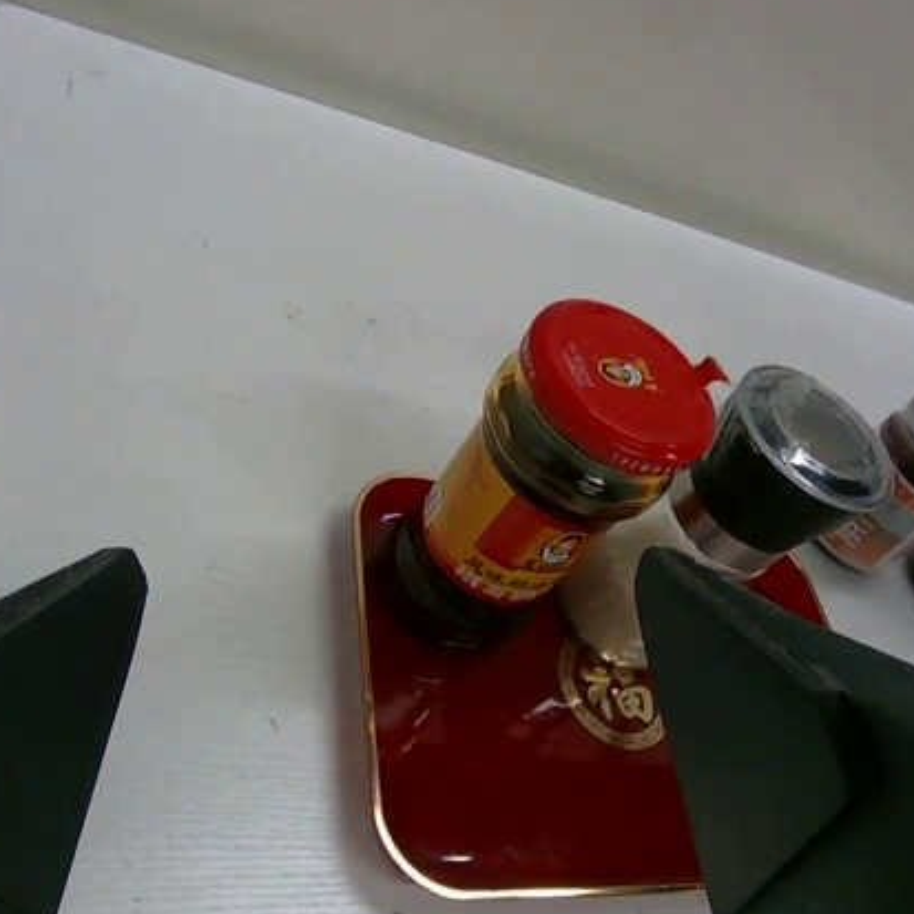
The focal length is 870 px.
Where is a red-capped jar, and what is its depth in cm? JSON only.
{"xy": [598, 410], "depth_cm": 24.5}
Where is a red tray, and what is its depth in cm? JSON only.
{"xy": [521, 757], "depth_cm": 32.5}
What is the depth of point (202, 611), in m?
0.31
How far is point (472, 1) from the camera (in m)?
0.55
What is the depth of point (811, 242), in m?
0.72
